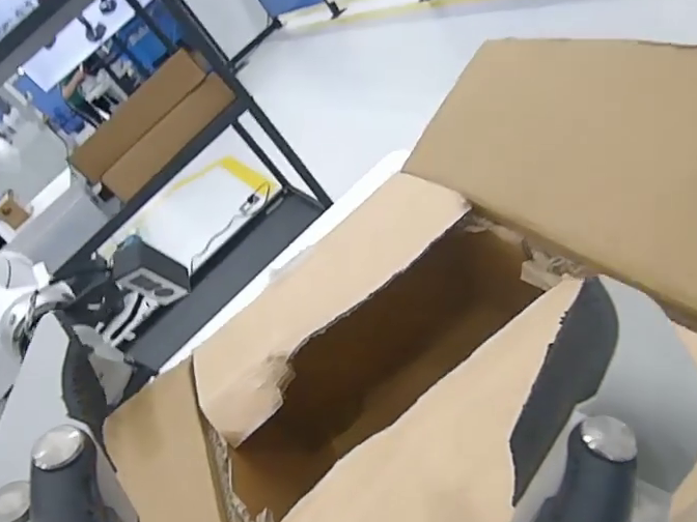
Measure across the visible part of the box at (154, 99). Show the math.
Real span: about 29.2 cm
Endpoints: (80, 172), (197, 58)
Span in the image = sqrt((197 - 80)^2 + (172 - 58)^2) = 163 px
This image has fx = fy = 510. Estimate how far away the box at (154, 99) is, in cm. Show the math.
Depth = focal length * real span / span in the image = 510 * 29.2 / 163 = 91.4 cm
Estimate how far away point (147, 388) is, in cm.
42.1
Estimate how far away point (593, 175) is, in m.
0.26
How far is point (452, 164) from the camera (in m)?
0.36
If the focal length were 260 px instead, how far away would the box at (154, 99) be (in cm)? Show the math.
Depth = focal length * real span / span in the image = 260 * 29.2 / 163 = 46.6 cm
